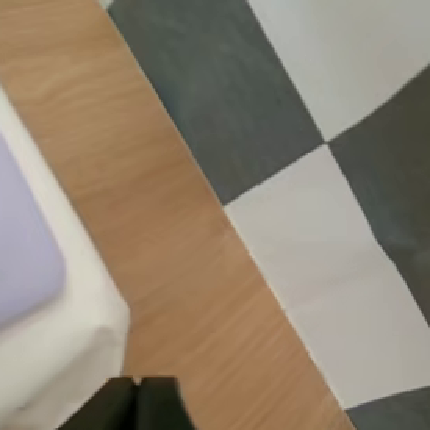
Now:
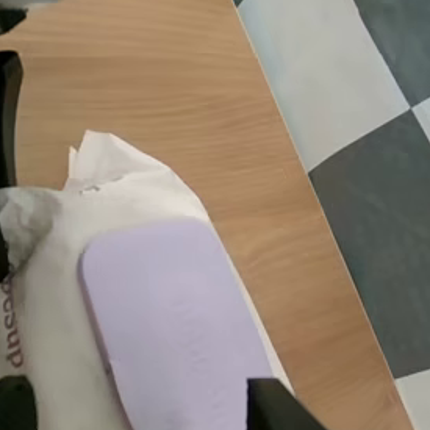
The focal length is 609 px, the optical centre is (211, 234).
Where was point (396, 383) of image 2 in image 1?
[225, 210]
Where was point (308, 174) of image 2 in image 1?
[107, 9]
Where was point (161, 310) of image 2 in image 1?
out of view
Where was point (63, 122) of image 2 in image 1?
out of view
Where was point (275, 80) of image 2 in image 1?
out of view
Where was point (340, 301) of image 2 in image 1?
[155, 135]
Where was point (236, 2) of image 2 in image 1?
out of view
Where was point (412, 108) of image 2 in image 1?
out of view
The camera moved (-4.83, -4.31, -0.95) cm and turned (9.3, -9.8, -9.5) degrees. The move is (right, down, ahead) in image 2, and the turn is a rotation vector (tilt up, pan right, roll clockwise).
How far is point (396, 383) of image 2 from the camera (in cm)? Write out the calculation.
Match in image 1: (225, 210)
Lens distortion: small
Without the rotation = (225, 210) rotated by (-9.3, 9.8, 9.5) degrees = (326, 321)
Parallax in x = 326 - 396 = -70 px
Pixels from centre = 326 - 211 = 115 px
Depth = (focal length * move right - pixels from centre * move ahead) / parallax = (609 * (-4.83) - 115 * (-0.95)) / (-70) = (-2941.47 - (-109.25)) / (-70) = -2832.22 / (-70) = 40.5 cm
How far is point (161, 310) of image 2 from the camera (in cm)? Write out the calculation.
Match in image 1: out of view, so can't triangulate
Estimated depth: about 21.9 cm
